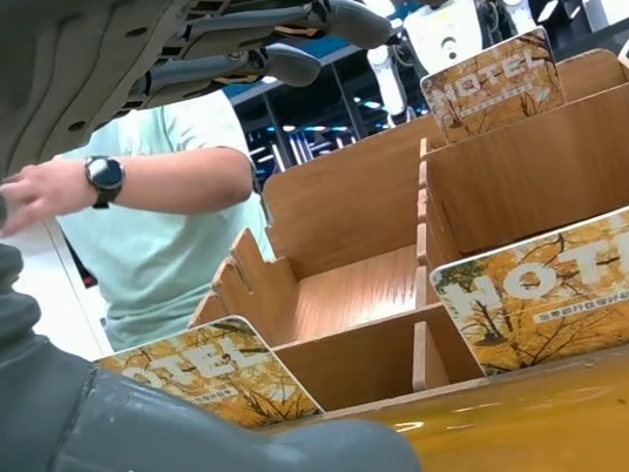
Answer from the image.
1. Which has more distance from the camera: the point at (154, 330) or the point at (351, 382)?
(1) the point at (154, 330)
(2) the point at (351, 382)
1
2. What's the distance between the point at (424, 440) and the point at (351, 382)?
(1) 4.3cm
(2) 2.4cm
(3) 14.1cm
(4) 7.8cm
1
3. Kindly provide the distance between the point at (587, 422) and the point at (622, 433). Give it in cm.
0.7cm
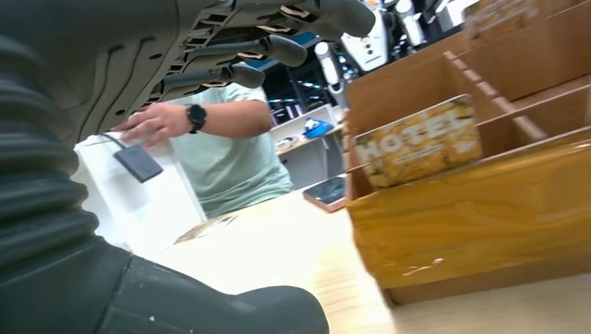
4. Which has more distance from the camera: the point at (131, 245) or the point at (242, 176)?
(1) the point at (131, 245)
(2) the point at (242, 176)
2
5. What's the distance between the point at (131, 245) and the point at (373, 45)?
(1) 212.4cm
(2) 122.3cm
1
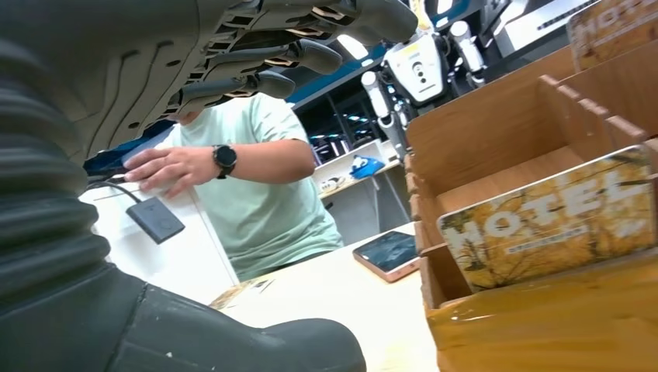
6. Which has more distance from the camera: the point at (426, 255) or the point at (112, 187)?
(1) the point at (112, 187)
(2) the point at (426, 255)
1
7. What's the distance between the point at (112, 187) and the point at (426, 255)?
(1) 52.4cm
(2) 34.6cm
1
